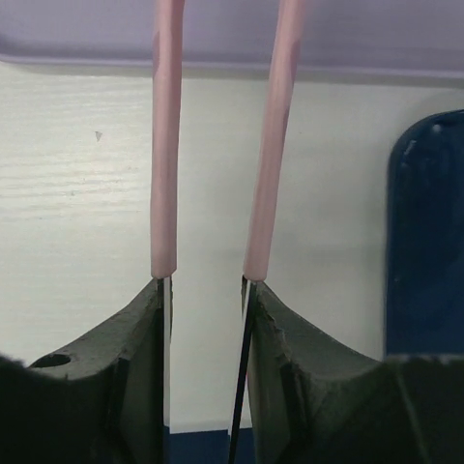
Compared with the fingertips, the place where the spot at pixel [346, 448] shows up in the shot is lower.
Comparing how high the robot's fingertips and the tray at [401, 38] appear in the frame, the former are lower.
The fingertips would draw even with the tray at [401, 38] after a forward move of 89 mm.
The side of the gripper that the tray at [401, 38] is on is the right.
